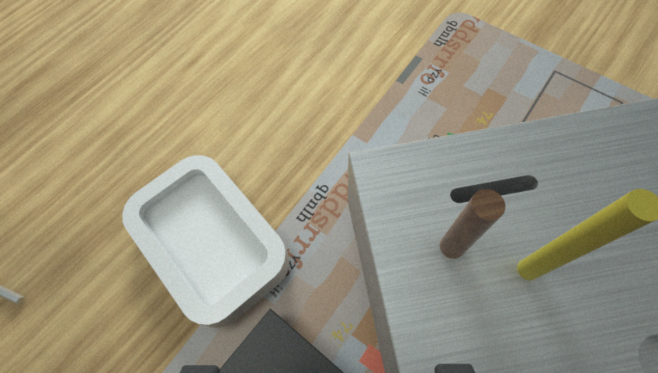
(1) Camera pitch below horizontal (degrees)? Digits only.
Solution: 66
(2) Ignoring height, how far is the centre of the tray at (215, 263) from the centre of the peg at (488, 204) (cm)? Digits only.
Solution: 12
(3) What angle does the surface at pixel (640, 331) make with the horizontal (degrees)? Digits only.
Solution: 0
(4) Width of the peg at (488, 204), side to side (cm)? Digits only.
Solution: 1
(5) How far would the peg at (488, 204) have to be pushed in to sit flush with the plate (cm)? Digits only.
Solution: 4
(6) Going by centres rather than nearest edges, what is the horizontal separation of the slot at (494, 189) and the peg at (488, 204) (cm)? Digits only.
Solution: 3
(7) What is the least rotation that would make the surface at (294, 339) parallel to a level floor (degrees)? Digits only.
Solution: 0
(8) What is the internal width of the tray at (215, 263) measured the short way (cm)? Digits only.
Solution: 4
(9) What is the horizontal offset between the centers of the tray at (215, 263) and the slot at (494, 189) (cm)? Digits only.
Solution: 13
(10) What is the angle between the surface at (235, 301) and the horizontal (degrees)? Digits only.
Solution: 1
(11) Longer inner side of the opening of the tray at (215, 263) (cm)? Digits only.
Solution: 7
